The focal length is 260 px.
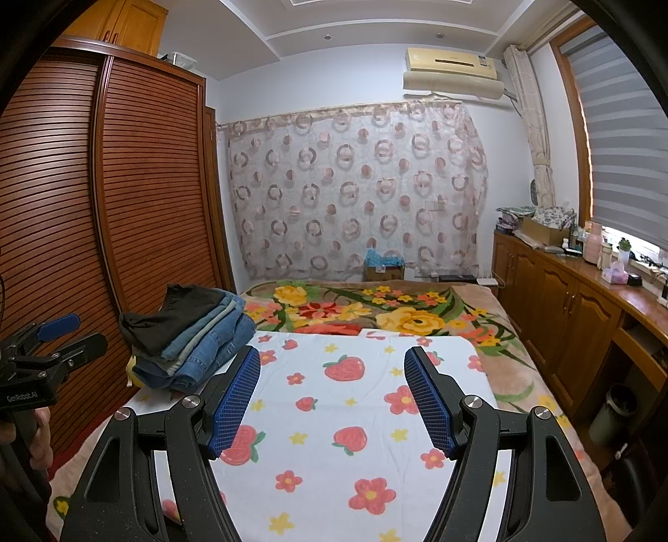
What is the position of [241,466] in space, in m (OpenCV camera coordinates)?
(-0.128, 0.264, 0.338)

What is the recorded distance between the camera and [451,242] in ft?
6.735

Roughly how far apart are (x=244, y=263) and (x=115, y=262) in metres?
1.591

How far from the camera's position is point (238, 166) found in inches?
83.81

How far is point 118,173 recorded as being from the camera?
2.614 feet

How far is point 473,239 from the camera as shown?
6.602 ft

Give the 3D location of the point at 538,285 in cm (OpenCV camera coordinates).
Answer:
(132.6, -3.6, 133.9)

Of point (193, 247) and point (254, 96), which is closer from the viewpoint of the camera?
point (193, 247)

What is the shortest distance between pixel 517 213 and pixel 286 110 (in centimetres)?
209.6

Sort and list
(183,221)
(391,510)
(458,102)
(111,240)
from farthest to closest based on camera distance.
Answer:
(458,102) > (183,221) > (111,240) > (391,510)

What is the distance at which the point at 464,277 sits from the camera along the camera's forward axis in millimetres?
2077

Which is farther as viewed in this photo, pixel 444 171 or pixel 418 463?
pixel 444 171

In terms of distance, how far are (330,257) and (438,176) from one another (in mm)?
1122

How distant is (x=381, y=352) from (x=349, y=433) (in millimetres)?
248

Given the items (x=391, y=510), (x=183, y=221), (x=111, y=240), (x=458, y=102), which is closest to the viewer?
(x=391, y=510)

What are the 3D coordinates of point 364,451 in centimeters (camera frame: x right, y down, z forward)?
(5.6, 23.9, 35.7)

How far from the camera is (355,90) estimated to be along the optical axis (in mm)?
1842

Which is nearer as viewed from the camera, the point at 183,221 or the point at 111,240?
the point at 111,240

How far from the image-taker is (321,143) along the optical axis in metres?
1.983

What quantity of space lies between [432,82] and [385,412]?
93.80 inches

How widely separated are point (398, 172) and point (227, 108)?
5.579 feet

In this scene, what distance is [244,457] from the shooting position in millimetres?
355

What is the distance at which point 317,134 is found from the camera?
196.3 centimetres
